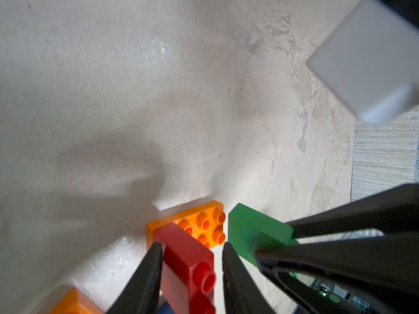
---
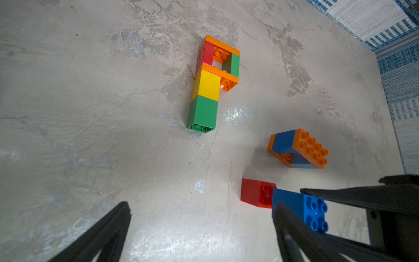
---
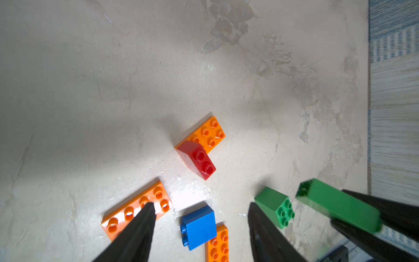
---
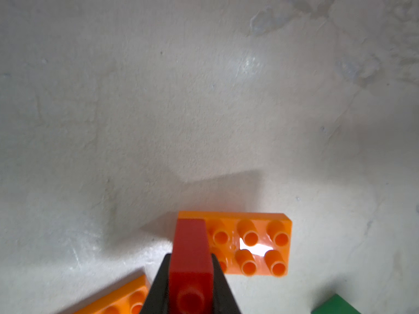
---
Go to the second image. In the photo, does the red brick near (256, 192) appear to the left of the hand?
Nope
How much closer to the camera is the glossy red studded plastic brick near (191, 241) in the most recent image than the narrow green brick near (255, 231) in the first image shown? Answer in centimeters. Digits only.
3.3
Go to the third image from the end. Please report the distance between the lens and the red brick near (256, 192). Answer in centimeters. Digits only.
20.2
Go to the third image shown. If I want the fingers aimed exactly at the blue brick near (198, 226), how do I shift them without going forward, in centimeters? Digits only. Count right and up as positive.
-0.5, -8.6
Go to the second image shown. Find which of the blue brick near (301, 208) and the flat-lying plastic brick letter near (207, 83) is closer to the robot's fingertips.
blue brick
